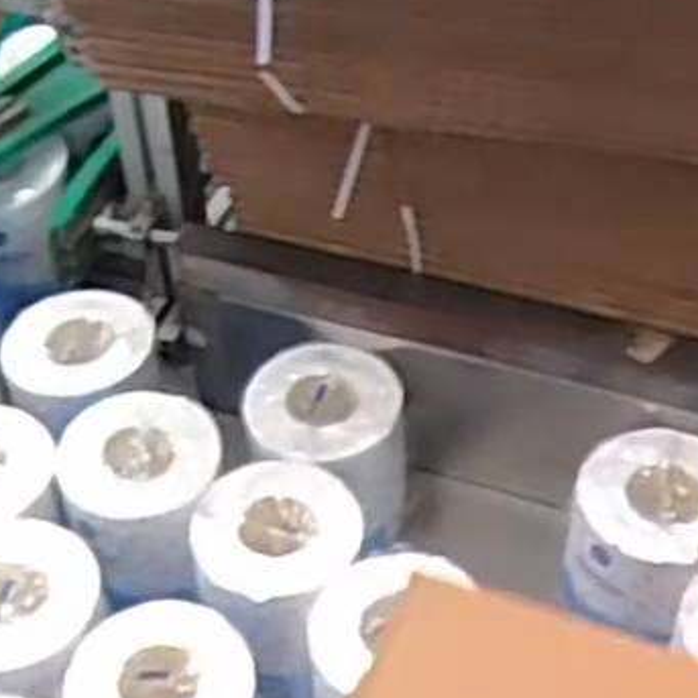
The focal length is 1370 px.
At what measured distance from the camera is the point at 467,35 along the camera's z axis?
26.17 inches

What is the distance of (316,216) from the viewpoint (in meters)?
0.84

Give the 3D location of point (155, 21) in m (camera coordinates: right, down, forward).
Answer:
(-0.100, -0.168, 0.717)

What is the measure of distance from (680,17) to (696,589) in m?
0.29

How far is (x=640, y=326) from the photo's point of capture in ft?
2.60

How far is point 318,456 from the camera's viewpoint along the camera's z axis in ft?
2.60

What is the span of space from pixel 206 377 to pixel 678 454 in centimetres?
33.2

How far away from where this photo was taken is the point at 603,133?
2.272 ft

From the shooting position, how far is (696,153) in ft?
2.25

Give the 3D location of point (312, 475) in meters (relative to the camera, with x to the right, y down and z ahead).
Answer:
(-0.021, 0.073, 0.784)

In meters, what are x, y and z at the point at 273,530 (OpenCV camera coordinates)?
(-0.042, 0.101, 0.756)

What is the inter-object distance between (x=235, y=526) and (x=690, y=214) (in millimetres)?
304

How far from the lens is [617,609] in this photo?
766mm

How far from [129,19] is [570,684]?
0.45 metres

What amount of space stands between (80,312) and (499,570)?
0.32 metres

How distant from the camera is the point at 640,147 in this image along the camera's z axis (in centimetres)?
69.3

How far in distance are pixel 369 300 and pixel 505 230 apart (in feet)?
0.30

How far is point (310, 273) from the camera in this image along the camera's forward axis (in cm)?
84.9
